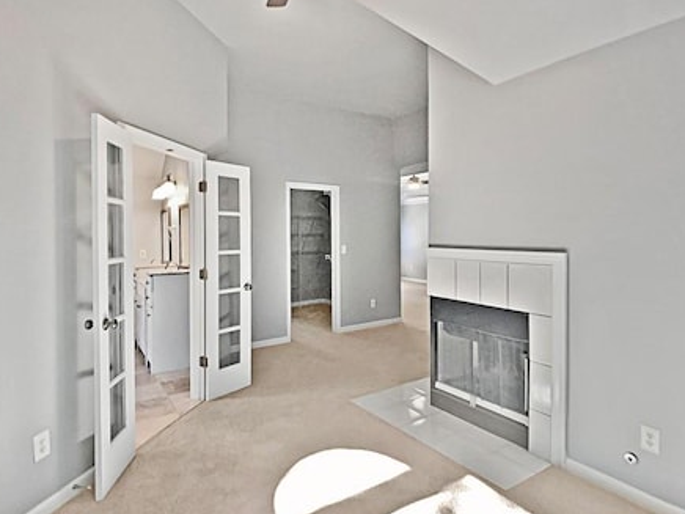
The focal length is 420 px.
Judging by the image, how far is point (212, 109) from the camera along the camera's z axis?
3.55 m

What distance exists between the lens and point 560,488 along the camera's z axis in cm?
227

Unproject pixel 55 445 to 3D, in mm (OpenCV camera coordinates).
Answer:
(-1424, 932, 2173)

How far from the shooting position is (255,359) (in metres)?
4.64

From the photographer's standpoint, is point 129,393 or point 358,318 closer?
point 129,393

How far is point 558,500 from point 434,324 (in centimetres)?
141

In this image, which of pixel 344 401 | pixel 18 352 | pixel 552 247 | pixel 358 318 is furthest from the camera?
pixel 358 318

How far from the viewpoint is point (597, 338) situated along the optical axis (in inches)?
89.4

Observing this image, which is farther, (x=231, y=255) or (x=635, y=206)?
(x=231, y=255)

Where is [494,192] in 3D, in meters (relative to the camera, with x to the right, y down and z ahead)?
(1.03, -0.44, 2.77)

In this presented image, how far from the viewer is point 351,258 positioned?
5.93 m

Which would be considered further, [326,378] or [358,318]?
[358,318]

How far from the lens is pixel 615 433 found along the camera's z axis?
2.22 m

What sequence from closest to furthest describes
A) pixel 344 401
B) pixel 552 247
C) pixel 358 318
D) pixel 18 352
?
pixel 18 352, pixel 552 247, pixel 344 401, pixel 358 318

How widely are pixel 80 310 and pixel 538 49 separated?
2894 millimetres

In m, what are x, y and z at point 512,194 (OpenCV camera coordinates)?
(1.11, -0.41, 2.65)

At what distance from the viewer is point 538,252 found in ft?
8.24

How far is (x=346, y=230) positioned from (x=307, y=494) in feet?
13.0

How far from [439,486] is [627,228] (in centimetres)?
169

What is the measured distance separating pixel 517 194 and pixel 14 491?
3.05 meters

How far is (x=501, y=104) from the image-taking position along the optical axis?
269cm

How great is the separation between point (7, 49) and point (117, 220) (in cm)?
94

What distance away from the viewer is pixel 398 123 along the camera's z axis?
613cm
